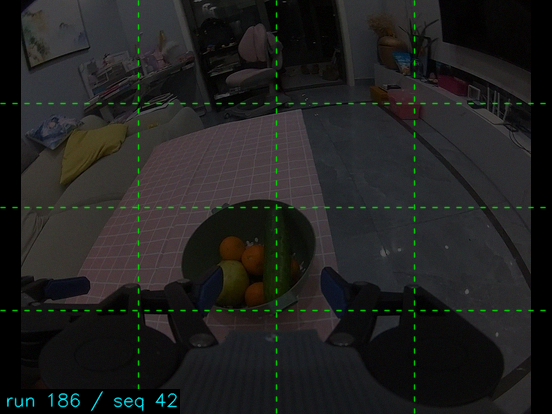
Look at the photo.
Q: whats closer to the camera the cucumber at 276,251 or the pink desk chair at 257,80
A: The cucumber.
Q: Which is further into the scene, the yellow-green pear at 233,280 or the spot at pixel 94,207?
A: The spot at pixel 94,207.
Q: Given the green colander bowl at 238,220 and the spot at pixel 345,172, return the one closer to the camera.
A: The green colander bowl at 238,220.
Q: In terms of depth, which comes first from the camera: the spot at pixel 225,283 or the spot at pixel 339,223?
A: The spot at pixel 225,283.
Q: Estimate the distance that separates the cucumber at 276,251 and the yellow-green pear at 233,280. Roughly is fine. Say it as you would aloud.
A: Seventy-three millimetres.
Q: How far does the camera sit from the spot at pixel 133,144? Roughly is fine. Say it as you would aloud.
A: One thousand seventy-three millimetres.
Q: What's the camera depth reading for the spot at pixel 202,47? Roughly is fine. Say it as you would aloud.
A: Two thousand fifty millimetres.
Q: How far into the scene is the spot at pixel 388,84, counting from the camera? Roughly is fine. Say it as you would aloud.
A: One thousand eight hundred forty-five millimetres.
